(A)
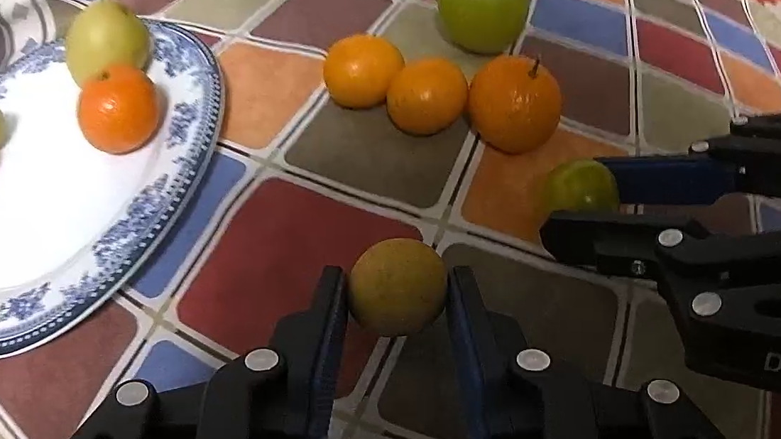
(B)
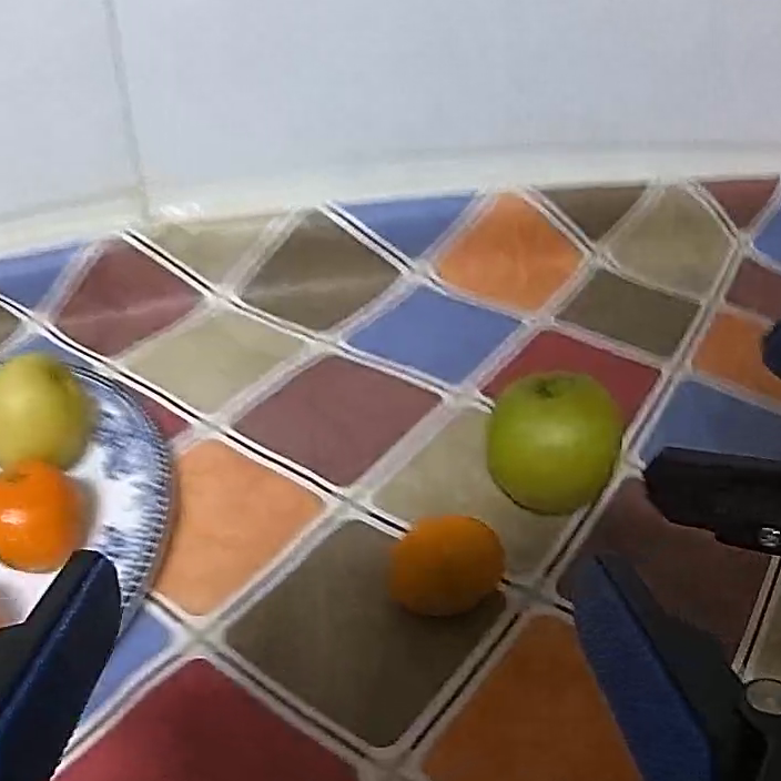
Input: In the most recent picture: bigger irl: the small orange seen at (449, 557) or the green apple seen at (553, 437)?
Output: the green apple
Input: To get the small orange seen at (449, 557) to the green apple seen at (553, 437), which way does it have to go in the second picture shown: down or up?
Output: up
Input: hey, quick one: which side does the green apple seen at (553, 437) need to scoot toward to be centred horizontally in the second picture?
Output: left
